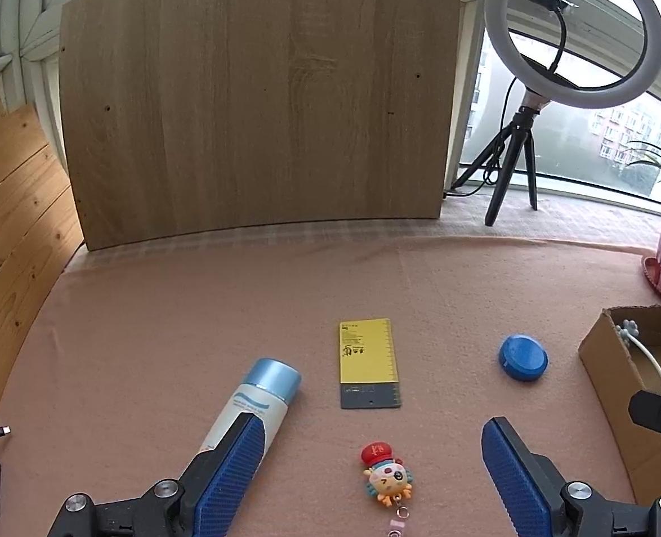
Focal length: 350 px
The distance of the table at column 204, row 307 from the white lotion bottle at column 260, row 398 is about 15 centimeters.
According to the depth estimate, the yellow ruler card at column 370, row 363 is 29 centimeters from the camera.
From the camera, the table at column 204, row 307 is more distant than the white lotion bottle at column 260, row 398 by 11 centimeters.
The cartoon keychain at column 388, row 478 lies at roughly 20 centimeters from the camera.
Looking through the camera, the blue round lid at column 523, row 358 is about 27 centimeters away.
